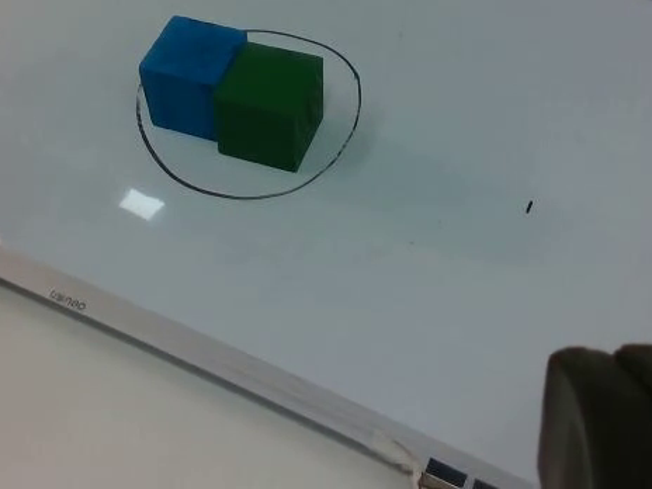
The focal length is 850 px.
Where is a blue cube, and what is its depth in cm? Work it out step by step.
Position in the image: (190, 70)
Endpoints: (168, 128), (203, 23)
Size in pixels = √((203 − 168)² + (128 − 23)²) = 111 px
True size ≈ 6.6 cm
Depth = focal length × true size / size in pixels = 850 × 6.6 / 111 = 50.5 cm
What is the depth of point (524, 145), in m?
0.50
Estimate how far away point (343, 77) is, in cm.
54.5
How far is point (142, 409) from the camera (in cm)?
40.5
